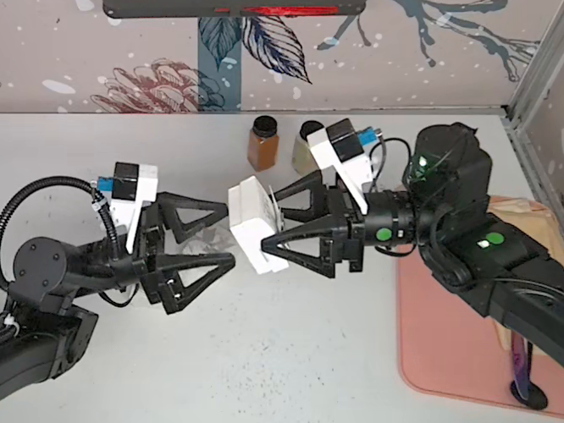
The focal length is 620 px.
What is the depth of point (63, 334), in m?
0.64
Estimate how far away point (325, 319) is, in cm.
95.2
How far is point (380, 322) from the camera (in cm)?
94.6
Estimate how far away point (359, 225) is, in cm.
59.8
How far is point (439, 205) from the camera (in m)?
0.60
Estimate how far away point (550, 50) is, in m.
1.12
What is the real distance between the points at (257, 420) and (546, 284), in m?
0.47
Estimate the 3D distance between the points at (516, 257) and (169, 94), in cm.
79.3
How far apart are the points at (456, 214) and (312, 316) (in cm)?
40.7
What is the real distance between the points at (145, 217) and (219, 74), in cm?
57.9
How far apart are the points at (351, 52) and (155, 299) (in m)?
0.72
